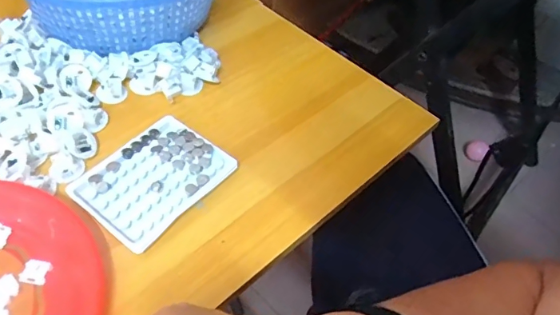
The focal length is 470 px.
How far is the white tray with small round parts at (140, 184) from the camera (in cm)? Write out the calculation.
Opposite edges: (100, 223), (200, 135)
True span ≈ 12.6 cm
Span in the image = sqrt((200 - 100)^2 + (223 - 135)^2) = 133 px
Distance = focal length * true span / span in the image = 470 * 12.6 / 133 = 44.5 cm
